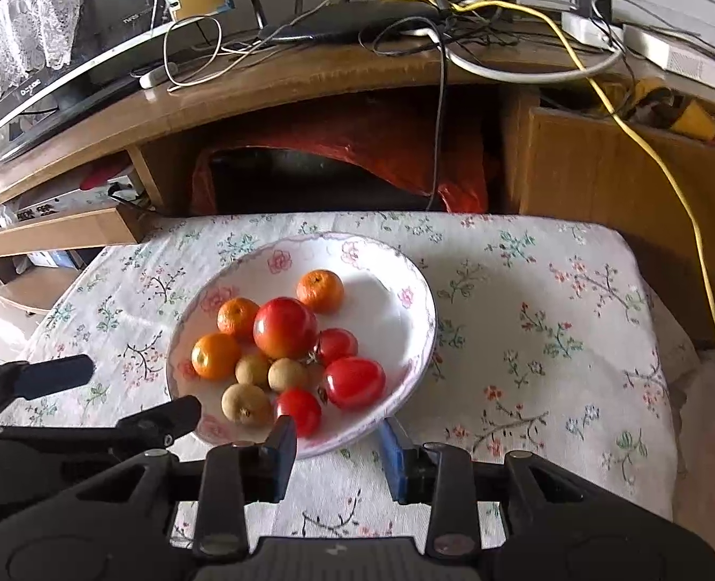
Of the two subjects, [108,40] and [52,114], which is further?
[52,114]

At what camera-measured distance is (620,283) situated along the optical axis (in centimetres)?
25.7

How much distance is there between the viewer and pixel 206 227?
1.364 feet

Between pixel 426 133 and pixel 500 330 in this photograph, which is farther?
pixel 426 133

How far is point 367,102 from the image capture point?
431mm

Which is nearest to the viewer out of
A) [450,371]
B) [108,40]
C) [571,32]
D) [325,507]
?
[325,507]

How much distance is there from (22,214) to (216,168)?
0.395m

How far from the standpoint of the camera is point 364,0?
45.2 cm

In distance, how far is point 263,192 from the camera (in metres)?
0.474

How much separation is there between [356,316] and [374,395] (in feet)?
0.252

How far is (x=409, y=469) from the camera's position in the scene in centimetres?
9.4

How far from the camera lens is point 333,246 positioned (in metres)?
0.306

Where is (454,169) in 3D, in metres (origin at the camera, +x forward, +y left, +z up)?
(0.446, -0.115, 0.144)

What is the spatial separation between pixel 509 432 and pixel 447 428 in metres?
0.037

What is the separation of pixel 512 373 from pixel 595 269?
0.397ft

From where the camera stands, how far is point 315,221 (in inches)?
15.03

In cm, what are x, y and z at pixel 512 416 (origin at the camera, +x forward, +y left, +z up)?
(21.4, -9.2, -7.2)

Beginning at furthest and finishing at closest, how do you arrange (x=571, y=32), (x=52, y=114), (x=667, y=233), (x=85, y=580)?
1. (x=52, y=114)
2. (x=571, y=32)
3. (x=667, y=233)
4. (x=85, y=580)

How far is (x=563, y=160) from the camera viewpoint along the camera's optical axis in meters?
0.284

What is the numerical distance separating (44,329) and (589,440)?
1.651ft

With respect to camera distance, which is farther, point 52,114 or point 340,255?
point 52,114

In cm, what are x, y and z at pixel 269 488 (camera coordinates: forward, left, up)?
(8.6, 2.1, -4.8)

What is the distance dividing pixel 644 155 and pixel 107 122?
1.886ft
